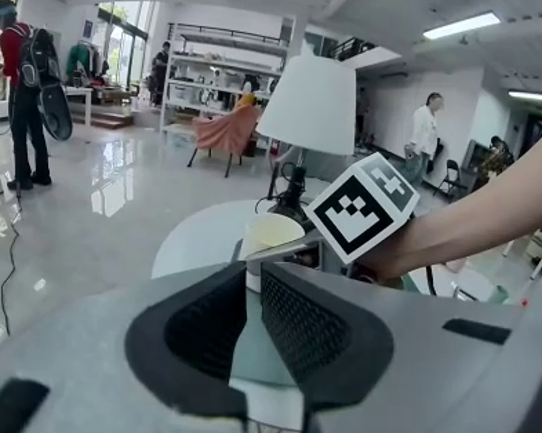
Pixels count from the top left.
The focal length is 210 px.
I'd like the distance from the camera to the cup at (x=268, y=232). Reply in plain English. That's 30.3 cm.
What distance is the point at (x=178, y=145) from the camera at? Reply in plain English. Approximately 279.1 cm.
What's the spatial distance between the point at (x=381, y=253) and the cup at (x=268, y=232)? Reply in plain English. Looks like 14.9 cm.
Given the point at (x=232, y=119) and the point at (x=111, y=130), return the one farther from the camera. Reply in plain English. I'd go with the point at (x=111, y=130).
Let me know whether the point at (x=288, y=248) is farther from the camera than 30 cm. No
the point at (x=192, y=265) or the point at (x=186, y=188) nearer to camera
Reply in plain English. Pretty sure it's the point at (x=192, y=265).
